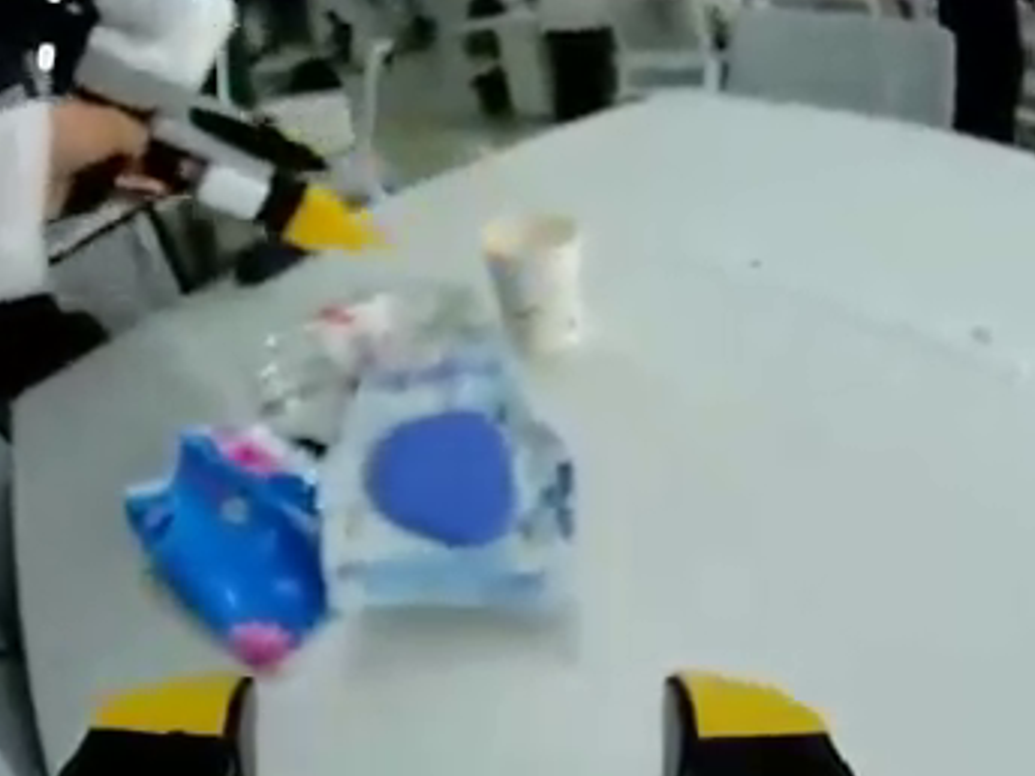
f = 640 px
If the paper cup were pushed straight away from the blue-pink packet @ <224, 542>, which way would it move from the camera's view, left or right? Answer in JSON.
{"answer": "right"}
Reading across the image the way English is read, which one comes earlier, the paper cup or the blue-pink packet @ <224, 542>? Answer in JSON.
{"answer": "the blue-pink packet"}
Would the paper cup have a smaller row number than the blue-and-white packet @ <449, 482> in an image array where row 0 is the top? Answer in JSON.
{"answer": "yes"}
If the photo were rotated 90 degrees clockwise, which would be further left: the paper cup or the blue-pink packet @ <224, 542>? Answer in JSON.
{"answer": "the blue-pink packet"}
